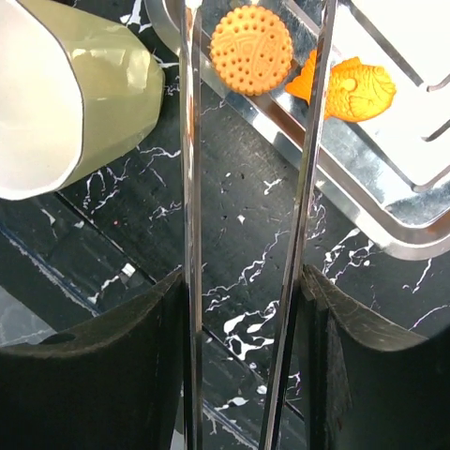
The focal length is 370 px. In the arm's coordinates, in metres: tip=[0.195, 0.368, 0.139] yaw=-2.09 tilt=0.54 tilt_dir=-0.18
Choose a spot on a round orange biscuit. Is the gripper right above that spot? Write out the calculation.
Round orange biscuit: at (251, 49)
Spot straight below the gripper: (282, 190)
Gap right in the image ≈ -0.017 m
Gap up in the image ≈ 0.089 m
Image right, in the arm's axes = (cos(yaw), sin(yaw)) = (cos(-2.09), sin(-2.09)) = (-0.496, -0.868)
Image up, in the arm's axes = (-sin(yaw), cos(yaw)) = (0.868, -0.496)
Move = gap right × image right + gap up × image up = -0.017 × (-0.496, -0.868) + 0.089 × (0.868, -0.496) = (0.086, -0.029) m
New position = tip + move = (0.195, 0.368) + (0.086, -0.029) = (0.281, 0.339) m
Length of the move = √(0.086² + (-0.029)²) = 0.091 m
Lined up (within 0.02 m)? 0.091 ≥ 0.02, so no
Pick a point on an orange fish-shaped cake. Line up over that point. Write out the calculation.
Orange fish-shaped cake: at (351, 89)
Spot straight below the gripper: (282, 190)
Gap right in the image ≈ 0.041 m
Gap up in the image ≈ 0.068 m
Image right, in the arm's axes = (cos(yaw), sin(yaw)) = (cos(-2.09), sin(-2.09)) = (-0.496, -0.868)
Image up, in the arm's axes = (-sin(yaw), cos(yaw)) = (0.868, -0.496)
Move = gap right × image right + gap up × image up = 0.041 × (-0.496, -0.868) + 0.068 × (0.868, -0.496) = (0.039, -0.069) m
New position = tip + move = (0.195, 0.368) + (0.039, -0.069) = (0.234, 0.299) m
Length of the move = √(0.039² + (-0.069)²) = 0.079 m
Already lined up (within 0.02 m)? 0.079 ≥ 0.02, so no
